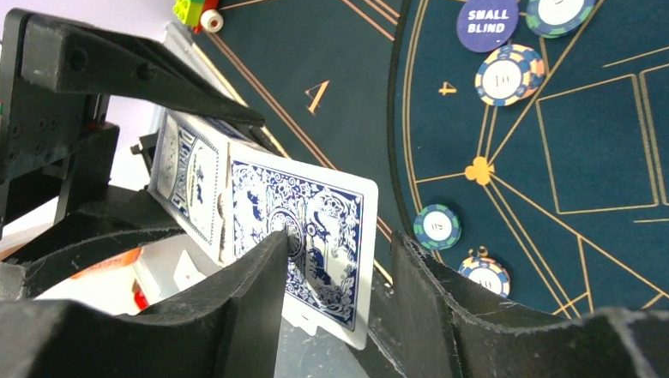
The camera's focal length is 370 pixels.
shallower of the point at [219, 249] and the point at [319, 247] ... the point at [319, 247]
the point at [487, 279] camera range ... 31.1 centimetres
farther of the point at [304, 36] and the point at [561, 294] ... the point at [304, 36]
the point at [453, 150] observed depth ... 32.8 centimetres
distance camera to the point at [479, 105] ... 30.7 centimetres
